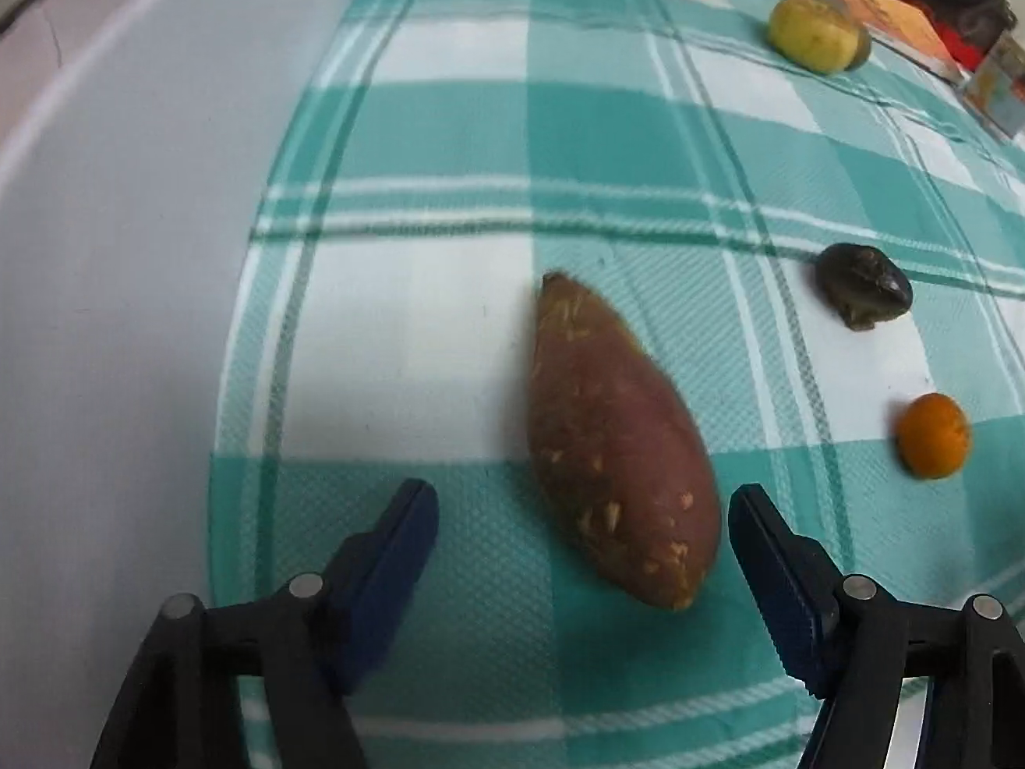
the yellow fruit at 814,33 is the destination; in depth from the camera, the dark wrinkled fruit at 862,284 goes farther
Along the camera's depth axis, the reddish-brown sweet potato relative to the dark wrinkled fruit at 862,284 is closer.
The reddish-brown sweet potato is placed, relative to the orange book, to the left in this shot.
